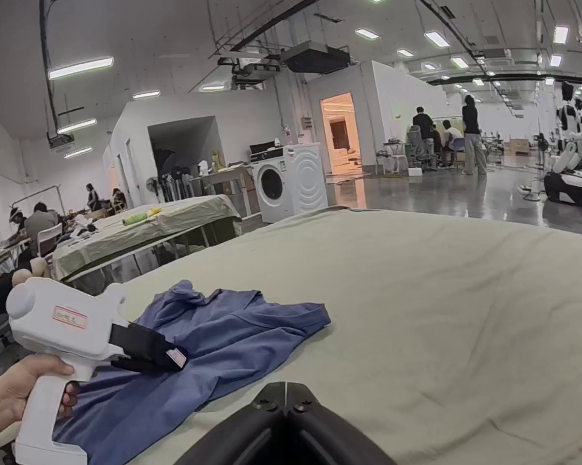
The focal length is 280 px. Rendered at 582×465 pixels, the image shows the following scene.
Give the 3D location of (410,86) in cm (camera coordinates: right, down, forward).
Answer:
(324.2, -409.2, 652.5)

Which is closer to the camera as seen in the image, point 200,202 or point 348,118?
point 200,202

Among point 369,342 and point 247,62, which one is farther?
point 247,62

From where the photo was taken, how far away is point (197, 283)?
2.098 feet

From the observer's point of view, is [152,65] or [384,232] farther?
[152,65]

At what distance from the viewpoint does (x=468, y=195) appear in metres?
3.430

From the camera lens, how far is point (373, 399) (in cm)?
23.9

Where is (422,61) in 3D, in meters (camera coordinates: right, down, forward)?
(3.494, -4.762, 6.092)

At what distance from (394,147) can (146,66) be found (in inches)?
250.75

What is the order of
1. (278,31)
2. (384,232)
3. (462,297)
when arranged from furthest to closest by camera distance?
(278,31)
(384,232)
(462,297)

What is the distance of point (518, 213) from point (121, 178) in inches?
309.66

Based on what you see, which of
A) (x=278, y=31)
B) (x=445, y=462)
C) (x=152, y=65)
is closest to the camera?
(x=445, y=462)

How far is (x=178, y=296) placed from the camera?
0.493m

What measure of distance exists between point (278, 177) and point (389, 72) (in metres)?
5.614

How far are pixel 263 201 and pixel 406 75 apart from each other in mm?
6233

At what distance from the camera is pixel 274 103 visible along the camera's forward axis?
7.548 m

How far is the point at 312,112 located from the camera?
7.641 m

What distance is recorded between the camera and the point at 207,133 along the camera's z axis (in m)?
6.648

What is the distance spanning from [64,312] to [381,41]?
833.7 cm

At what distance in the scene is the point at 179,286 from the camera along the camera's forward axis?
52.6 cm

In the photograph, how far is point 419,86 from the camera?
6.631m

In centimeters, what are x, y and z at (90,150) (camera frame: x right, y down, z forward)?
(-531.8, -242.9, 599.6)

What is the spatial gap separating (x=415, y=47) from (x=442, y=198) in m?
5.210
